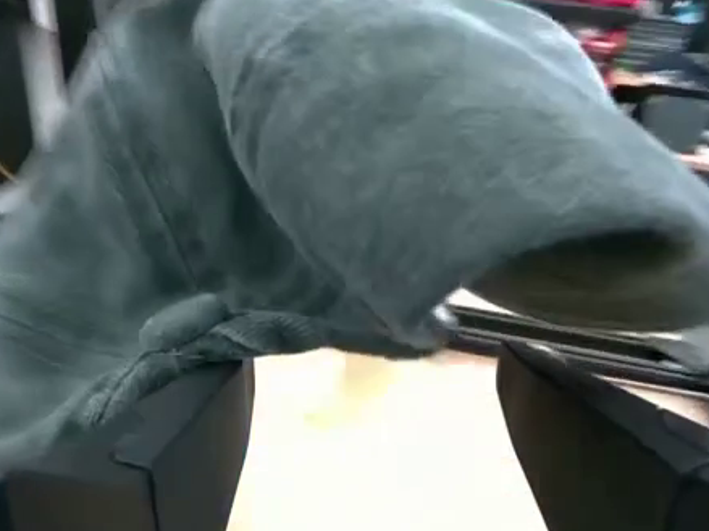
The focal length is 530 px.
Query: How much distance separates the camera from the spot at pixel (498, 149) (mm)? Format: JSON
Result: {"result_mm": 84}
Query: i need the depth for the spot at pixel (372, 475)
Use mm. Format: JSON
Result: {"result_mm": 448}
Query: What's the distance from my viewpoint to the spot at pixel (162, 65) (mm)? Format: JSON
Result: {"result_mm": 112}
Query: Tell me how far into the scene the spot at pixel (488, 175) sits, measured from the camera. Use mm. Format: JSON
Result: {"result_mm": 84}
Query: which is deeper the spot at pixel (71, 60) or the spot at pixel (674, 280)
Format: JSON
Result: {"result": "spot at pixel (71, 60)"}
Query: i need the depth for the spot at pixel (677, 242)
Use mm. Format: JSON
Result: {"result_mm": 84}
